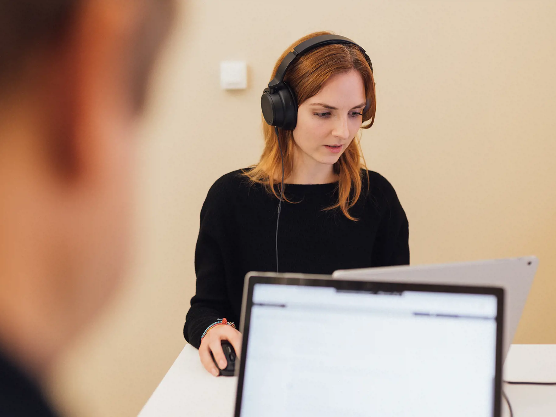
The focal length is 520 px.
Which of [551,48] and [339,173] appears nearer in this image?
[339,173]

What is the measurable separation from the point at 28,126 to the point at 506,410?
1.46 metres

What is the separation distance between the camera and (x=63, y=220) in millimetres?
1614

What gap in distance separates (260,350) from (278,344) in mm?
20

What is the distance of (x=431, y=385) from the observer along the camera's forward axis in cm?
52

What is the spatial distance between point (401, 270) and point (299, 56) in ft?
2.05

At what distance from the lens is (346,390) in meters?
0.53

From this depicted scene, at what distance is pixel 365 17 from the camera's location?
152cm

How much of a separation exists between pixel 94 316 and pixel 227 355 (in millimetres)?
946

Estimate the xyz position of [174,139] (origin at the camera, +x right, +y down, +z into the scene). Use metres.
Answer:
(-0.32, -0.21, 1.58)

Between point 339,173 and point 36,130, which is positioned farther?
point 36,130

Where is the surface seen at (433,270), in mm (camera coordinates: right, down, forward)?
(200, 81, 668)

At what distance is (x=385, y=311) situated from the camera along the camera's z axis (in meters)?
0.54

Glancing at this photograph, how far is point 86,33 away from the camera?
5.03ft

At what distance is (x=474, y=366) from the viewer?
0.52 meters

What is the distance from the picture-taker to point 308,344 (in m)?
0.54

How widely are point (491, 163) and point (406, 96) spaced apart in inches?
13.0

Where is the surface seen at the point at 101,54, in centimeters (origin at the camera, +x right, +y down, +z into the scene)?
(-53, -46, 154)

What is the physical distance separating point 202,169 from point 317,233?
1.74 ft

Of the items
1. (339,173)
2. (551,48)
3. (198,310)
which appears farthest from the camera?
(551,48)

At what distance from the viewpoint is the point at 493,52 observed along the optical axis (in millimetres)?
1530

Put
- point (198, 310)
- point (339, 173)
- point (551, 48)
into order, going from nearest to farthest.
point (198, 310)
point (339, 173)
point (551, 48)

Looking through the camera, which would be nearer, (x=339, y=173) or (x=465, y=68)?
(x=339, y=173)
